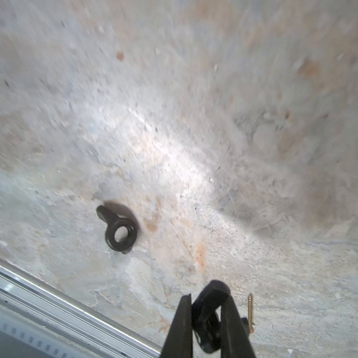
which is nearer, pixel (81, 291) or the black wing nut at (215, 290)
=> The black wing nut at (215, 290)
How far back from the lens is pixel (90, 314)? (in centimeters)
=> ~21.7 centimeters
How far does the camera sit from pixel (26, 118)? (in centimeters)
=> ~13.8 centimeters
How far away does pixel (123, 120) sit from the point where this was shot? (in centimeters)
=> ~12.0 centimeters
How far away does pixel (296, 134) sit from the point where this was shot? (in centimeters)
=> ~9.5 centimeters
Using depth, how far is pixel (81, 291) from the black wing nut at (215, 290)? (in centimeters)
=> ~17.5 centimeters
